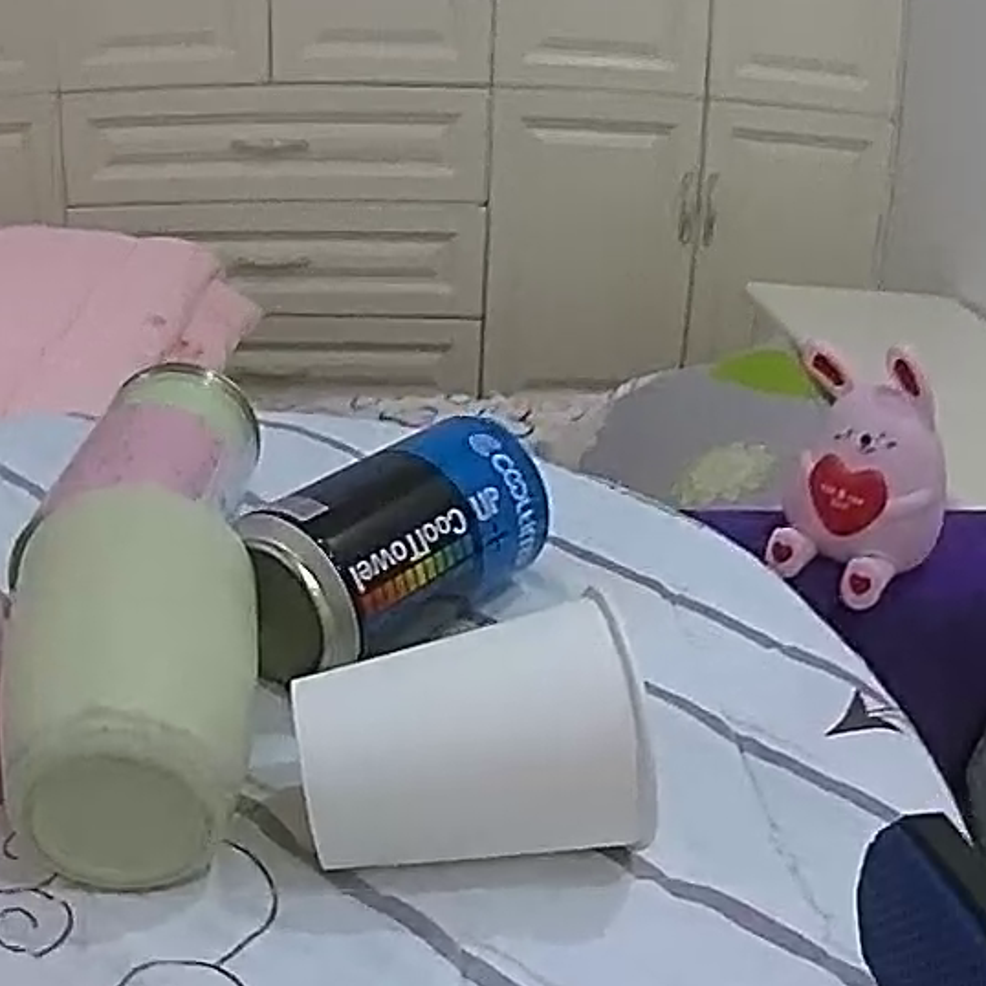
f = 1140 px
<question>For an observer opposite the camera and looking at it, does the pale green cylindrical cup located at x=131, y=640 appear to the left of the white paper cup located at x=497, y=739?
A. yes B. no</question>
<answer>B</answer>
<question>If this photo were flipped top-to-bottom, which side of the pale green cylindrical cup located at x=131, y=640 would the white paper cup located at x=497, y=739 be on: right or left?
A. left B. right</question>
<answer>B</answer>
